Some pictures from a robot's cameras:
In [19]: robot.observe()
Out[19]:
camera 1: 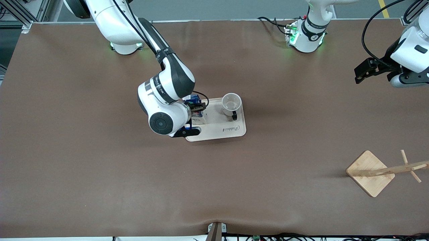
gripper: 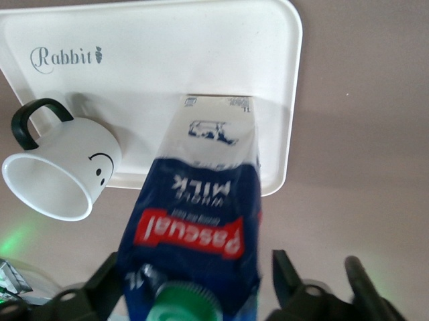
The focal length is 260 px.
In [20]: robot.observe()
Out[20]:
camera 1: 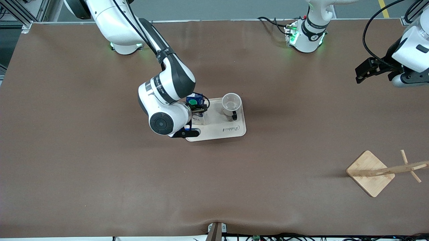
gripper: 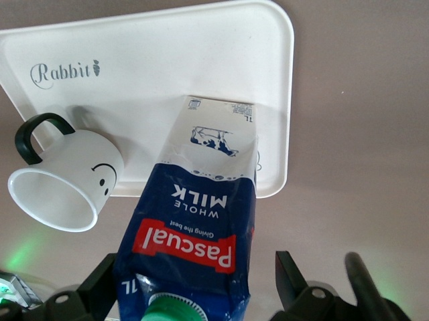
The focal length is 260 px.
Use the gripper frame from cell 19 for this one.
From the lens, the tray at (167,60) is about 253 millimetres away.
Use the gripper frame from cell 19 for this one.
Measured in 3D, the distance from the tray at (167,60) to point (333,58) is 154 millimetres.
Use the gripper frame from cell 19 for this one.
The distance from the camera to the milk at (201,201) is 150 millimetres.
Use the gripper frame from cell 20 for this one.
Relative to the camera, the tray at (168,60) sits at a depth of 252 millimetres.
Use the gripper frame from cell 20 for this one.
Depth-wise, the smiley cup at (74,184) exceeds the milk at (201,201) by 90 millimetres.
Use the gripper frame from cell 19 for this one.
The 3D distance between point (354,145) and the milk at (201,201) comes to 208 millimetres.
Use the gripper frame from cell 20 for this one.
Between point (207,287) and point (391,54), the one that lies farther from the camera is point (391,54).
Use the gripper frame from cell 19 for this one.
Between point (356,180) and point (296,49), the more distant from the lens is point (356,180).
